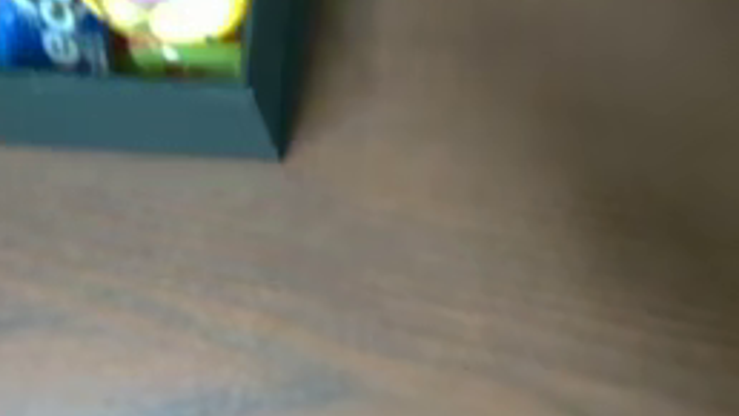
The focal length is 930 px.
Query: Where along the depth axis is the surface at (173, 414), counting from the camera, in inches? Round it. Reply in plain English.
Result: The range from the camera to the surface at (173, 414) is 13 in.
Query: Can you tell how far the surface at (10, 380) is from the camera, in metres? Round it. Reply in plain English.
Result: The distance from the camera to the surface at (10, 380) is 0.33 m.
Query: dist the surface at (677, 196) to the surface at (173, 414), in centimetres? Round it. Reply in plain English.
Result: From the surface at (677, 196) to the surface at (173, 414) it is 19 cm.
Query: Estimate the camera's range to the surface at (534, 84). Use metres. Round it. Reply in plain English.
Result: The z-distance from the camera to the surface at (534, 84) is 0.34 m.
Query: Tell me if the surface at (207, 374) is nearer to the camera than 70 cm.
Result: Yes
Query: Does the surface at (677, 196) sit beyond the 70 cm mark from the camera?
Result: No
